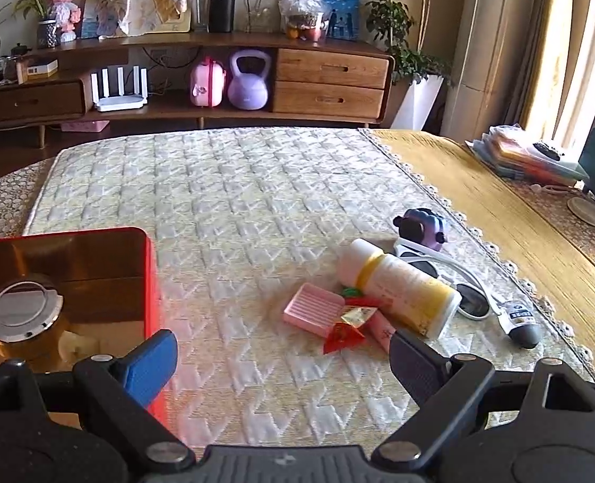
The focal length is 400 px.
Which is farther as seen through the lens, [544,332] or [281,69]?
[281,69]

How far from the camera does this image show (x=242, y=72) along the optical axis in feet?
5.197

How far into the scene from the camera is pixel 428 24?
1.640m

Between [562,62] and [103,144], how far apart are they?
1.822m

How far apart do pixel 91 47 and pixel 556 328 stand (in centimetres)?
178.9

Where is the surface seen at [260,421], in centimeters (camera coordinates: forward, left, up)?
(24.3, 2.3, -11.9)

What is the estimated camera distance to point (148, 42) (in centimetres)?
142.6

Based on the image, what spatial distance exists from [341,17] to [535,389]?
6.553 feet

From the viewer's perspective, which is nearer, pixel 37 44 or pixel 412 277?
pixel 412 277

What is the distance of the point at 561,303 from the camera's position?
1.210 feet

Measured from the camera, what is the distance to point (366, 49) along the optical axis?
5.330 feet

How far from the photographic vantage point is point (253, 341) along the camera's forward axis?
0.297 metres

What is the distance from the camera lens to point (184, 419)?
0.772 feet

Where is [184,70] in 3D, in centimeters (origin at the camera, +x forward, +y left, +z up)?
(176.5, 54.5, 83.9)

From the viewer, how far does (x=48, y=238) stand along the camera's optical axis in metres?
0.274

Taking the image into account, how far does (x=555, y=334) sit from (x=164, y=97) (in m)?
1.815

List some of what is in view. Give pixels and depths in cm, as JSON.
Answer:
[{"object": "red tin box", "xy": [150, 289], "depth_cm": 24.8}, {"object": "red wrapper", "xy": [344, 332], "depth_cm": 29.5}, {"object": "round metal lid", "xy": [22, 310], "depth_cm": 24.6}, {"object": "purple toy", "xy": [421, 226], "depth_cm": 38.1}, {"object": "pink ridged box", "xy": [311, 308], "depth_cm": 32.9}]

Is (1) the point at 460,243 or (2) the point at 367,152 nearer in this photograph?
(1) the point at 460,243
